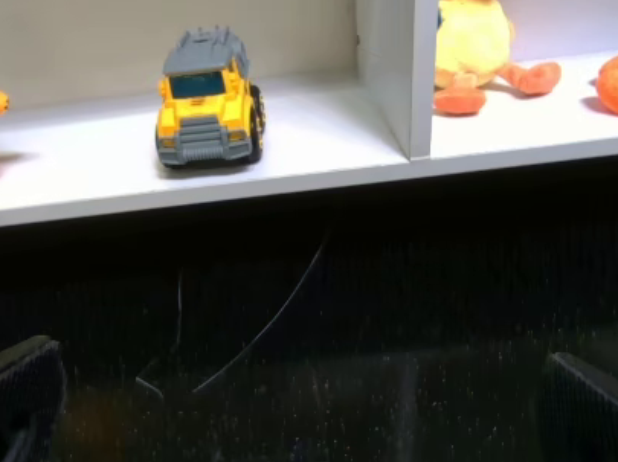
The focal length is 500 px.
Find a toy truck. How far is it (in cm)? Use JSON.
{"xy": [211, 115], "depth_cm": 30.3}
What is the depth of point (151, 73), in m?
0.459
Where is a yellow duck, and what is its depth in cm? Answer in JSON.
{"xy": [475, 34], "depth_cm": 33.6}
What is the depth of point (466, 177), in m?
0.445
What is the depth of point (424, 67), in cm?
27.0
